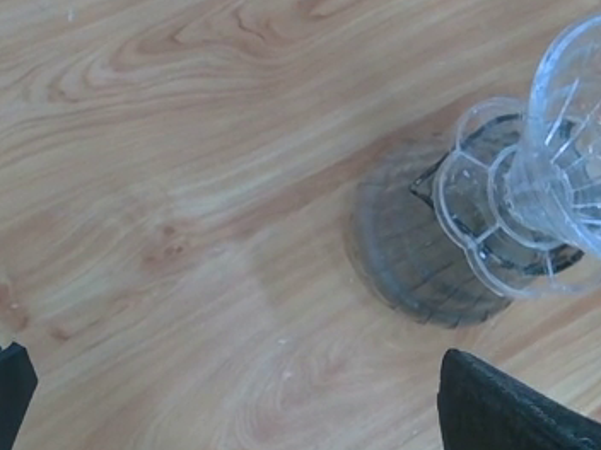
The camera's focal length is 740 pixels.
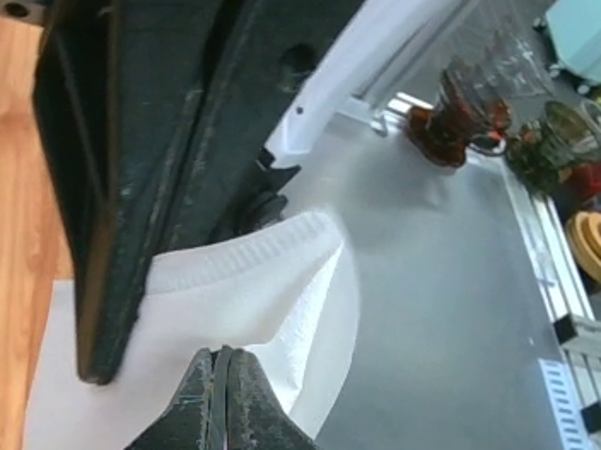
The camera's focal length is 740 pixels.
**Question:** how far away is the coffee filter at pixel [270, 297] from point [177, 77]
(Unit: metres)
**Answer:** Straight line: 0.047m.

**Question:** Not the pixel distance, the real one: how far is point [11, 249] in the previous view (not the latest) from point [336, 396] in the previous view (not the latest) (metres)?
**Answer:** Around 0.188m.

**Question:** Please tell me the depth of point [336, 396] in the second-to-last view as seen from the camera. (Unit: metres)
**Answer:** 0.398m from the camera.

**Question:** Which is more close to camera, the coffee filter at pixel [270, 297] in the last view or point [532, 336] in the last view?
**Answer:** Pretty sure it's the coffee filter at pixel [270, 297] in the last view.

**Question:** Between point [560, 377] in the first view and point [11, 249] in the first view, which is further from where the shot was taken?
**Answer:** Point [560, 377] in the first view is farther.

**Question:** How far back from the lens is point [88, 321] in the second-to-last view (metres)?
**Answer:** The camera is 0.364m from point [88, 321] in the second-to-last view.

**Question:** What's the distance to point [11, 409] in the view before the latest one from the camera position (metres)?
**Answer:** The depth is 0.137m.

